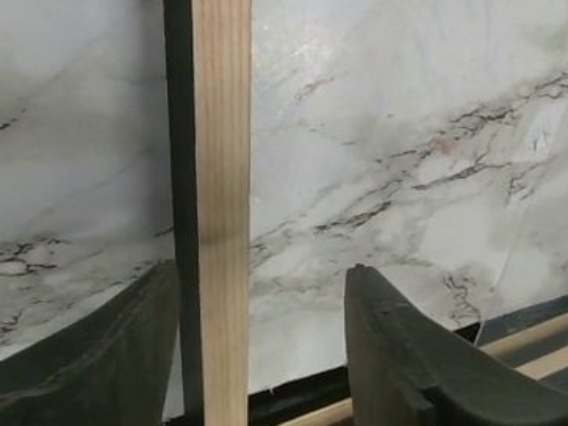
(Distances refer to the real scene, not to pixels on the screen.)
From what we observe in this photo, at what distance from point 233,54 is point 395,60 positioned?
6.6 centimetres

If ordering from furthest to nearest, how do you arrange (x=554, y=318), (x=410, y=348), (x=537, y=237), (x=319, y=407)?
(x=554, y=318)
(x=537, y=237)
(x=319, y=407)
(x=410, y=348)

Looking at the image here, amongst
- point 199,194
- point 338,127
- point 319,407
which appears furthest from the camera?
point 319,407

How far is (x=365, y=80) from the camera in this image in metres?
0.188

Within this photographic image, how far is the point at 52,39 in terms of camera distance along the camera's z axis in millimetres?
142

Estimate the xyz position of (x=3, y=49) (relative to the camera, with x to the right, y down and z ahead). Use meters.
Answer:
(-0.063, -0.037, 0.138)

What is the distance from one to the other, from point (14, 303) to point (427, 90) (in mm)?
142

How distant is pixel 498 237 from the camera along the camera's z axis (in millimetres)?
256

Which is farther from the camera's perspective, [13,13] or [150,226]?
[150,226]

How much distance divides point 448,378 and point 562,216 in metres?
0.221

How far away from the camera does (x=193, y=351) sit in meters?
0.192

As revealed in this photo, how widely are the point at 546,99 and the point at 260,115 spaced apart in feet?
0.399

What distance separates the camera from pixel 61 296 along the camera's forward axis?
6.83 inches

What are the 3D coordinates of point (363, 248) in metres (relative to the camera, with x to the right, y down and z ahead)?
(0.029, 0.013, 0.221)

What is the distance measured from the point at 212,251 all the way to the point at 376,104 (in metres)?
0.071

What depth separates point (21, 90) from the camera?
0.144m

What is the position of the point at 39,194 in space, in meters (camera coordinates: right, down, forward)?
(-0.063, -0.005, 0.157)

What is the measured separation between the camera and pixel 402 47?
0.621ft

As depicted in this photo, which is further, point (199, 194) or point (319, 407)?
point (319, 407)

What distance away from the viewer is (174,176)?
17.0 cm

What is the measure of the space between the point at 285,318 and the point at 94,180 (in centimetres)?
8.9

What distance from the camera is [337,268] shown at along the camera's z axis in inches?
8.64

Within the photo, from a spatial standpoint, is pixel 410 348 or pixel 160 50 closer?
pixel 410 348
